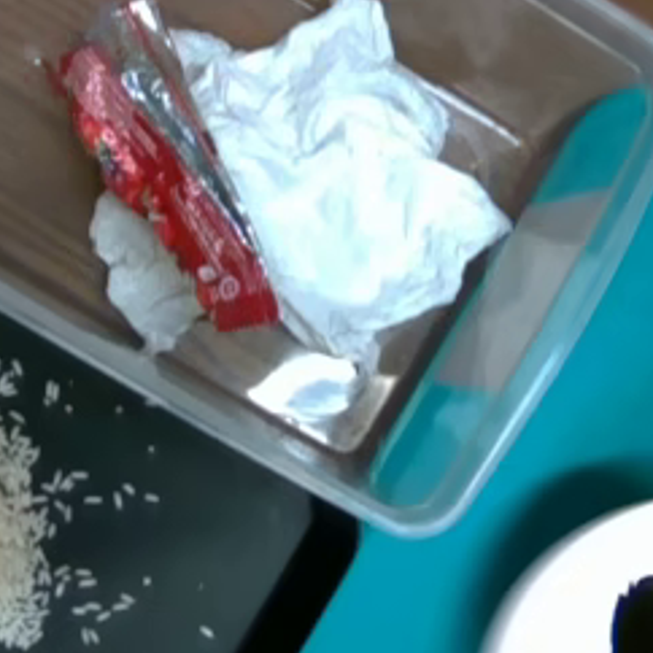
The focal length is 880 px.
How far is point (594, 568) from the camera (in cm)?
36.9
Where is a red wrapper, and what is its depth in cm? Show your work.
Location: (117, 74)
Endpoints: (97, 25), (227, 330)
Span in the image = √((227 - 97)² + (330 - 25)²) = 332 px
True span ≈ 12.3 cm
Depth = focal length × true span / span in the image = 880 × 12.3 / 332 = 32.6 cm
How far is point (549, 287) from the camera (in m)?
0.295
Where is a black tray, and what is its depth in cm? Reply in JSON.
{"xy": [241, 546], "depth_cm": 36.2}
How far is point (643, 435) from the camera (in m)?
0.376
